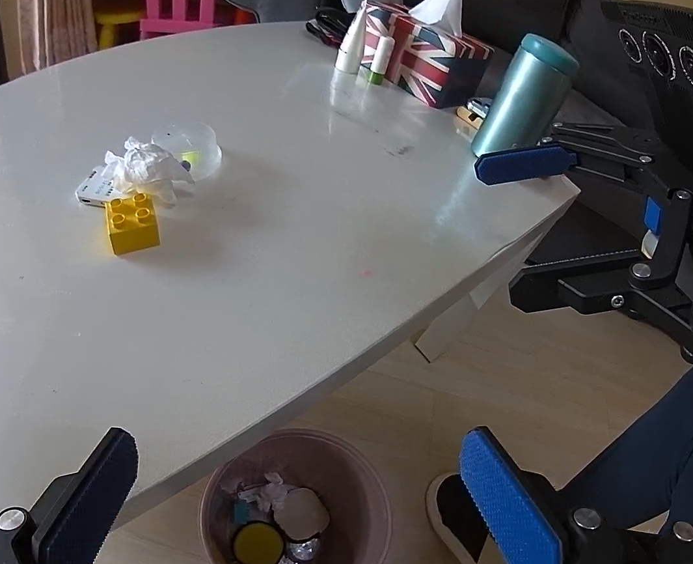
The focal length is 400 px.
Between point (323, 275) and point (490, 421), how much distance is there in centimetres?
64.4

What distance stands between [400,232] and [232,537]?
0.48m

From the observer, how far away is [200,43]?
0.47 meters

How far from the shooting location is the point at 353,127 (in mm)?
387

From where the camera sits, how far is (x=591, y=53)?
0.98 m

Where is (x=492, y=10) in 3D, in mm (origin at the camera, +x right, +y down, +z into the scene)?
(479, -856, 983)

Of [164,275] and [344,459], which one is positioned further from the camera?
[344,459]

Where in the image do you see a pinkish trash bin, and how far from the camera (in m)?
[295,518], 0.506 m

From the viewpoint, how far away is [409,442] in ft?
2.20

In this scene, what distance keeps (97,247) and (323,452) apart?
35.4cm

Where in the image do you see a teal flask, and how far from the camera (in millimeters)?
(522, 95), 343 millimeters

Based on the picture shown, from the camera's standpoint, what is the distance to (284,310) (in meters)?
0.23

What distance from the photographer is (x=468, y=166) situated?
403 millimetres

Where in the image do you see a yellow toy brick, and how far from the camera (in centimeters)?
[131,222], 21.7 centimeters

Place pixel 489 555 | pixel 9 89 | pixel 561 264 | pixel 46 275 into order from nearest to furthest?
1. pixel 561 264
2. pixel 46 275
3. pixel 9 89
4. pixel 489 555

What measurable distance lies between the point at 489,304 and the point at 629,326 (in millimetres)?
638

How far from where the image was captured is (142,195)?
229 mm

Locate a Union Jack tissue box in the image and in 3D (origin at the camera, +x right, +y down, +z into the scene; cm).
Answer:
(425,53), at (10.6, -29.0, 44.2)

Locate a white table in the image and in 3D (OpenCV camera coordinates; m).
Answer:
[2,338], at (-0.196, 0.027, 0.165)

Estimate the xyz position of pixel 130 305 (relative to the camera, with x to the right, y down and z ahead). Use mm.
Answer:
(-122, 11, 204)

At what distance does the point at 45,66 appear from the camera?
0.91m

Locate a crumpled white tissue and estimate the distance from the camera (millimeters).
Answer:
(146, 167), 233 millimeters

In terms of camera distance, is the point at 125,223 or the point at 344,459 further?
the point at 344,459
